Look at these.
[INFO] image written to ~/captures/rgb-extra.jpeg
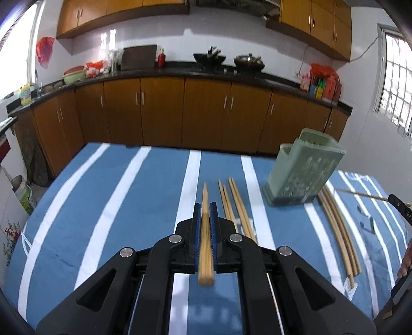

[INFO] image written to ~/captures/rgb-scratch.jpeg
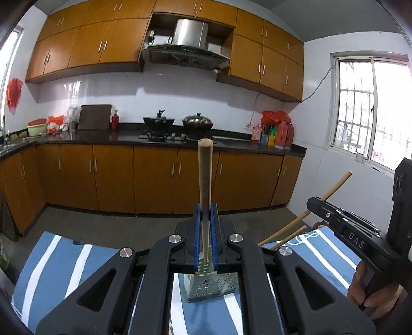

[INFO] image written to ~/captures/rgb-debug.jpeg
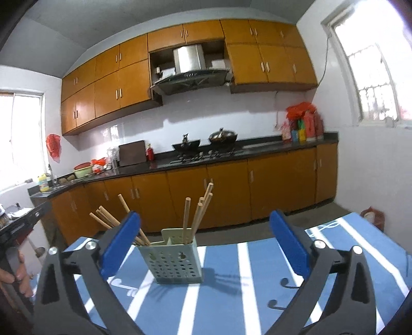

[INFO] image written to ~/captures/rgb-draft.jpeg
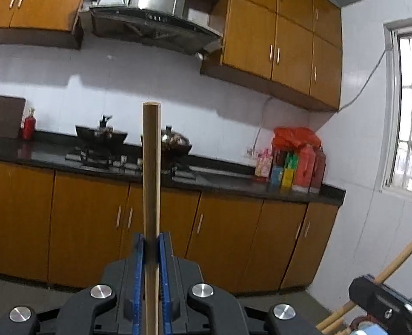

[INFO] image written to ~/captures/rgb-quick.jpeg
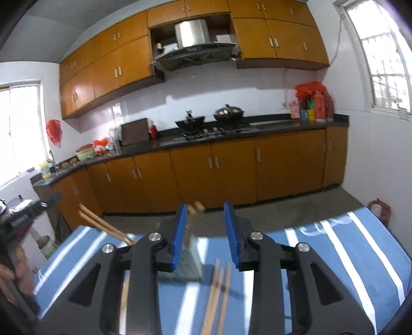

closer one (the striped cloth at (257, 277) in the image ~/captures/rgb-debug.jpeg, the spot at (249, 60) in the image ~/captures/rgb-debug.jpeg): The striped cloth at (257, 277) in the image ~/captures/rgb-debug.jpeg
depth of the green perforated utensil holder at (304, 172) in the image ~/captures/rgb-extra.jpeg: 23.8 cm
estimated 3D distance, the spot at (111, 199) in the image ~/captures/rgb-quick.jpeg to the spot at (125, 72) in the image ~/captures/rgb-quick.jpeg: 147.9 cm
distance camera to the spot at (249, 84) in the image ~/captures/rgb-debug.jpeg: 153.4 cm
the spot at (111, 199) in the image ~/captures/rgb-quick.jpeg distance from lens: 164.2 cm
